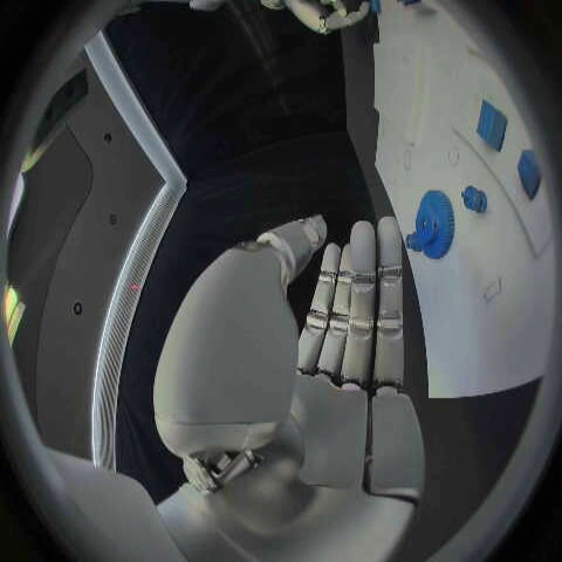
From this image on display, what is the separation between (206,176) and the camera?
145.1 cm

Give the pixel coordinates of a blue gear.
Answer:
(434, 224)

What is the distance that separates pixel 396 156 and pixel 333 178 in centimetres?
75.0

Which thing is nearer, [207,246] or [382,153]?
[382,153]

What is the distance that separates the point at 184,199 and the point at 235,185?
779mm

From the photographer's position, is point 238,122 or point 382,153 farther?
point 238,122

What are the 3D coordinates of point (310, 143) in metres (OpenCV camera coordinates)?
(0.215, -0.855, 1.046)

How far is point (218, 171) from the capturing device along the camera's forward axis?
138.1cm

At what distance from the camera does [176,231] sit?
53.03 inches

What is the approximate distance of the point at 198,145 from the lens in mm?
1227

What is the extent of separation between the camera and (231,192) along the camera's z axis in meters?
1.18

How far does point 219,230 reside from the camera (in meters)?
1.09

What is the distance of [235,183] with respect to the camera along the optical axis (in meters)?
1.20

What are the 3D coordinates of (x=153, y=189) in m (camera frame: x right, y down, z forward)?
(-1.361, -0.775, 1.231)

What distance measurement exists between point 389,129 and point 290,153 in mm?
1059

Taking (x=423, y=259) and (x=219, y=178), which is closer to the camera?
(x=423, y=259)

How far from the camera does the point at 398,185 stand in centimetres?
20.9

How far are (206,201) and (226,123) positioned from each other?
59.0 centimetres
